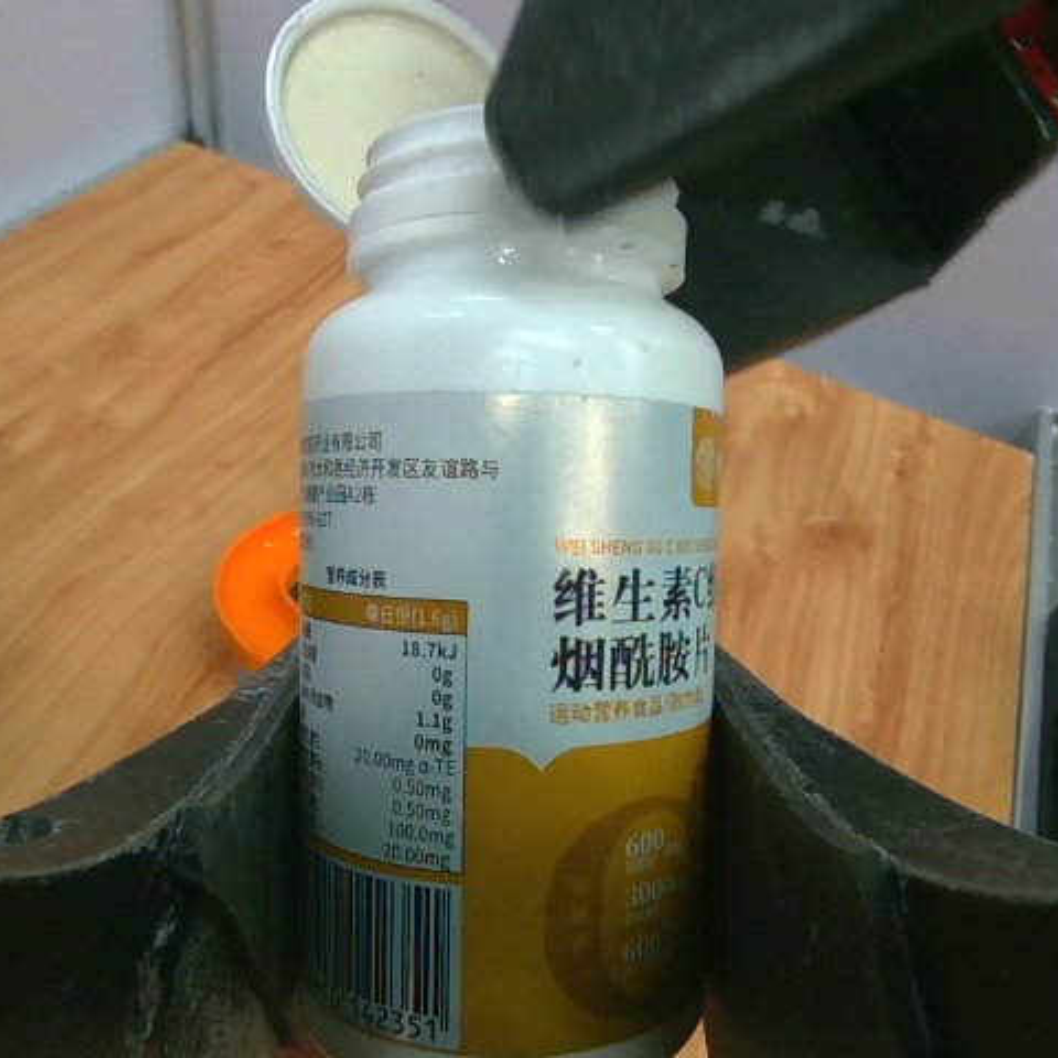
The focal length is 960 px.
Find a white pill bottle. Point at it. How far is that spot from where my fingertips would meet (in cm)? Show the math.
Where the fingertips would meet: pixel (510, 650), depth ≈ 14.9 cm
White pill bottle: pixel (512, 391), depth ≈ 9.0 cm
Ahead = object depth - fingertip depth = 9.0 - 14.9 = -5.9 cm
Right of the fingertips ≈ 0.1 cm
Down from the fingertips ≈ -3.1 cm
Straight-line distance = √(ahead² + right² + down²) = √((-5.9)² + 0.1² + (-3.1)²) = 6.7 cm
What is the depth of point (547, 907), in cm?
9.4
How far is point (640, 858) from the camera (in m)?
0.10
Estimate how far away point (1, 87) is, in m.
0.64
